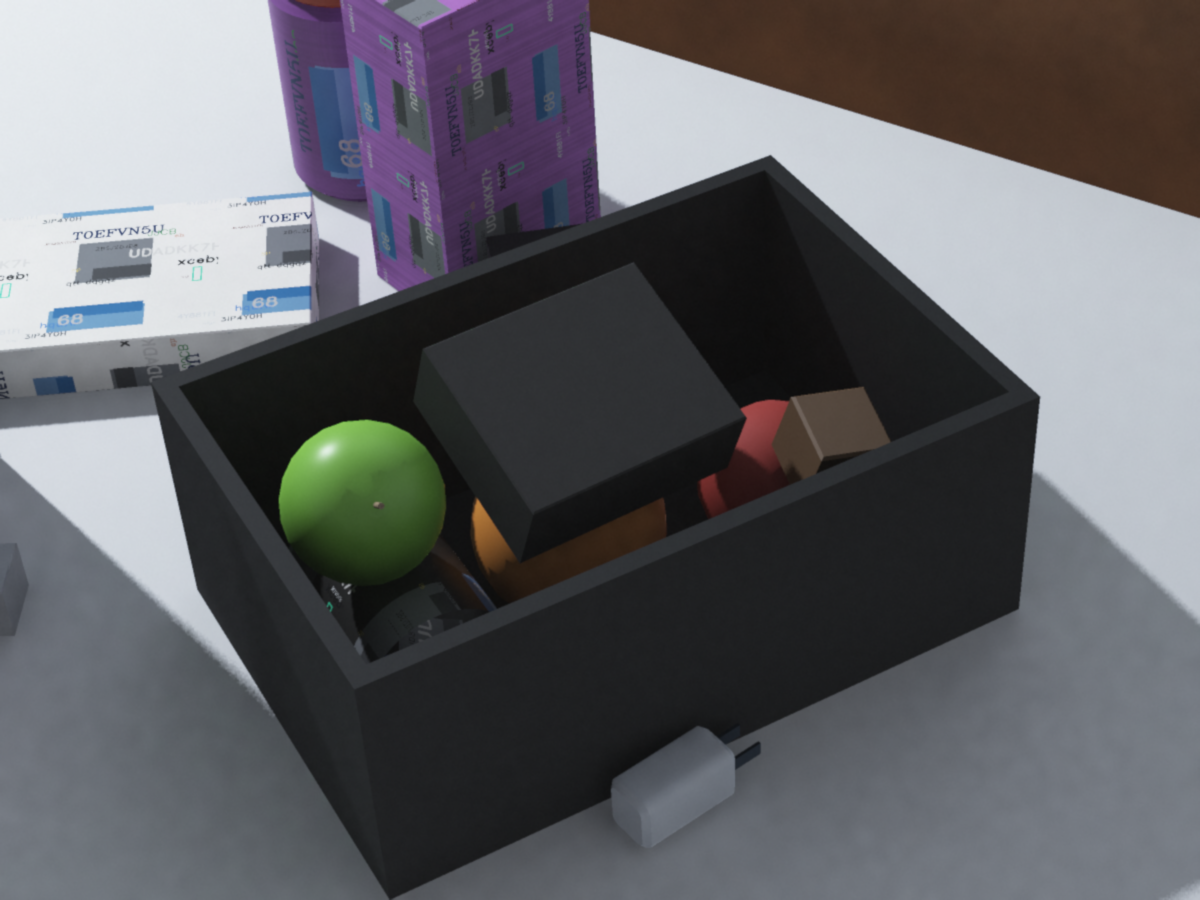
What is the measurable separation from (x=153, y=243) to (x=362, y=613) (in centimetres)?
32.7

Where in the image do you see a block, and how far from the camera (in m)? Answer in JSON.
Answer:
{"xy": [826, 431], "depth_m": 0.970}

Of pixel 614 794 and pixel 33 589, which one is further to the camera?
pixel 33 589

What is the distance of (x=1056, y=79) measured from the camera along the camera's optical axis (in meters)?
1.322

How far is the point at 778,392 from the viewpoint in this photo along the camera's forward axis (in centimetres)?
113.1

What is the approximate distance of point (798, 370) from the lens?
3.641 ft

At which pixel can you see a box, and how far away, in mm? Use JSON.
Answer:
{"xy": [577, 410], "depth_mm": 941}

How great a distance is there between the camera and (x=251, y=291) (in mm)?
1164

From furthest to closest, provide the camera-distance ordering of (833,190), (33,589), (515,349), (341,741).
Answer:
(833,190) → (33,589) → (515,349) → (341,741)

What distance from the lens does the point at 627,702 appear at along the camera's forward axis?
92.2 centimetres

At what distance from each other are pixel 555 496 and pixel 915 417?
0.618ft

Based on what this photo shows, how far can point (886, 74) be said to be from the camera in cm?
138.7

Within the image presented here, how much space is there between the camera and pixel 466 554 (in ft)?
3.469

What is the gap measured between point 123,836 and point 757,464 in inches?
11.90

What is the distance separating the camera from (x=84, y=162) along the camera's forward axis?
1309 mm

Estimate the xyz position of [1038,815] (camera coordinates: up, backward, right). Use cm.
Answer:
(-14.4, -93.6, 17.3)

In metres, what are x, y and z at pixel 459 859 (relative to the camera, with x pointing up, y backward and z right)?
(-0.160, -0.926, -0.055)

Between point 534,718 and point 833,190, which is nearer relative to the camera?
point 534,718

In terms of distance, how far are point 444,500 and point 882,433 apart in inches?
7.24
